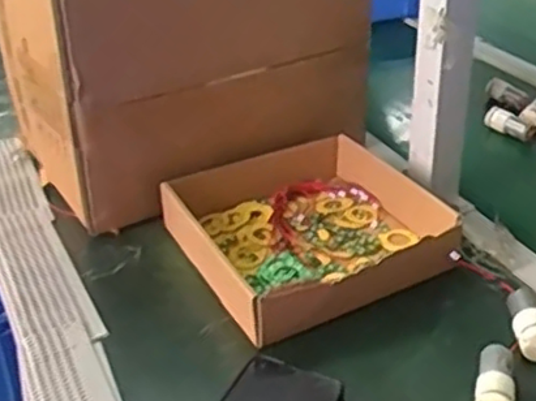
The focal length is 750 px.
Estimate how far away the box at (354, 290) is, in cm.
70.6
